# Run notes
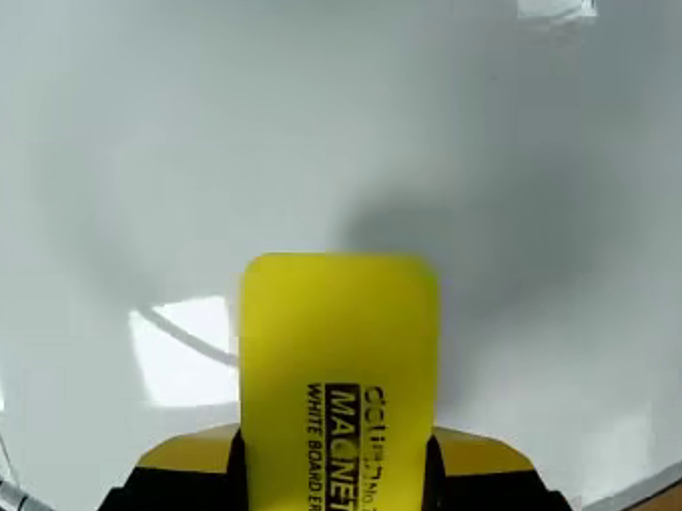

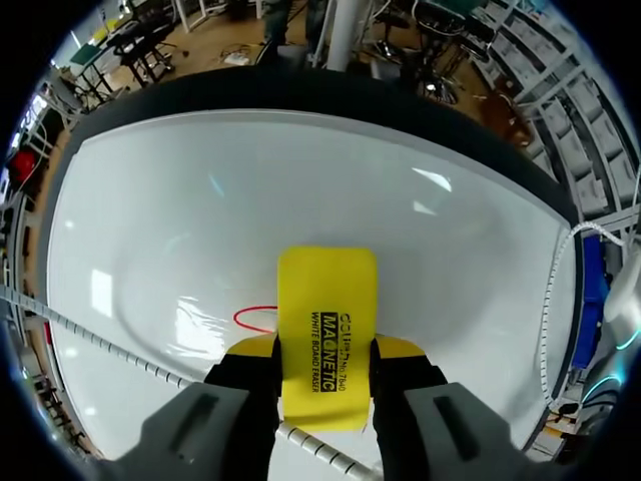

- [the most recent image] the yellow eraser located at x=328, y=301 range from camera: 9.5 cm.
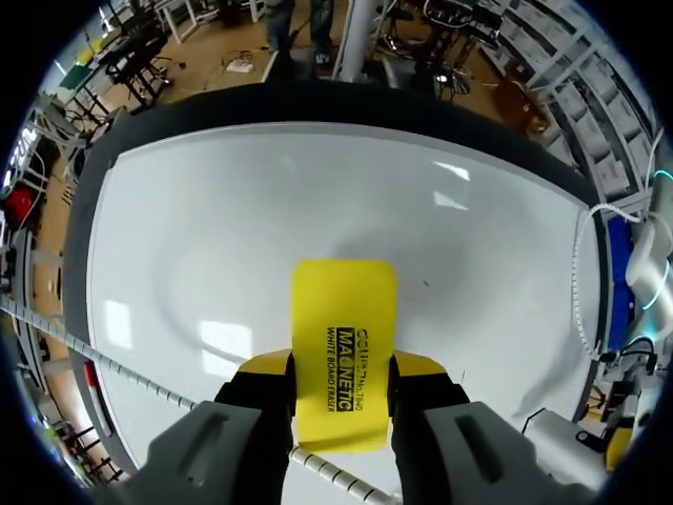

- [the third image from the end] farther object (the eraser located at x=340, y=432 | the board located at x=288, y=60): The board.
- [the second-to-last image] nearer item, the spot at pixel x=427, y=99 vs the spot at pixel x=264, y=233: The spot at pixel x=264, y=233.
